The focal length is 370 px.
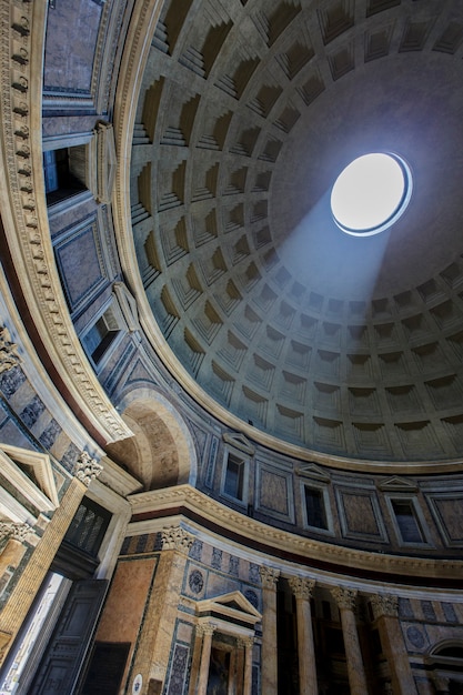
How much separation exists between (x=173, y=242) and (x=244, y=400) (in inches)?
317

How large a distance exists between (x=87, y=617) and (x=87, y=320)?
336 inches

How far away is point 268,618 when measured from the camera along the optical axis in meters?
11.4

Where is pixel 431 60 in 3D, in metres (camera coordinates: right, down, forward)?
(8.21, -11.80, 15.05)

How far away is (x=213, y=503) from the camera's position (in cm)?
1222

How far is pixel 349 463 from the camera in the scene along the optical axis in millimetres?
17359

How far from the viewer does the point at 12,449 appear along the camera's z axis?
6520 millimetres

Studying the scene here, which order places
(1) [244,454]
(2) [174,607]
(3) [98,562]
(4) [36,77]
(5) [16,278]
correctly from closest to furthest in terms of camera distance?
(4) [36,77] → (5) [16,278] → (2) [174,607] → (3) [98,562] → (1) [244,454]

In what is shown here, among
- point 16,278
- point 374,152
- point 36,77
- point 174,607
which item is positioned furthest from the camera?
point 374,152

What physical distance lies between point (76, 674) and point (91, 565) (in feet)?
8.64

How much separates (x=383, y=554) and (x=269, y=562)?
4678 millimetres

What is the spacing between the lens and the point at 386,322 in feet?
67.5

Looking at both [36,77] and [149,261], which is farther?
[149,261]

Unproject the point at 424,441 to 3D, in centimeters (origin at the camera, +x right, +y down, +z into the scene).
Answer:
(972, 472, 1842)

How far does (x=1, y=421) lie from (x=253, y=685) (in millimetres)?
9847

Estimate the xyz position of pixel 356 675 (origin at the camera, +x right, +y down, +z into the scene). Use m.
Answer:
(3.86, 10.08, 11.25)

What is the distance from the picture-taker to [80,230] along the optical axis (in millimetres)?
8914

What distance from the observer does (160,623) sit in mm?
9422

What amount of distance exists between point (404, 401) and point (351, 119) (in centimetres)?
1411

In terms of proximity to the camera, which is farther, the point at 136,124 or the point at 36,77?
the point at 136,124

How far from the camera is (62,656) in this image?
1010 cm

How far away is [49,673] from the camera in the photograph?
32.6ft

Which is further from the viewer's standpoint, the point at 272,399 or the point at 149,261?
the point at 272,399
